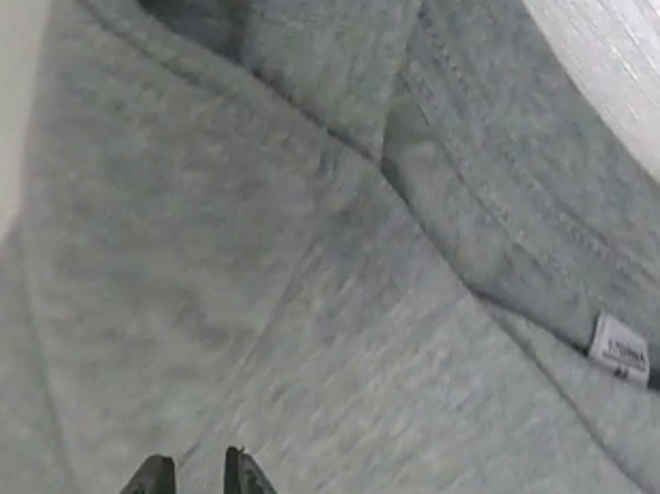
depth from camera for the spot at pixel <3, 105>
0.175 meters
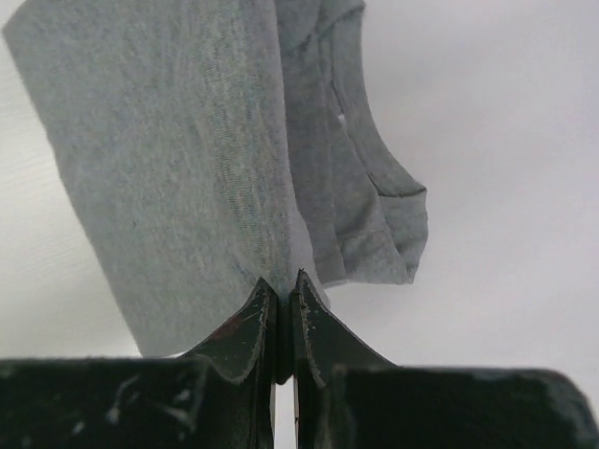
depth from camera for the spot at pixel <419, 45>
0.328 meters
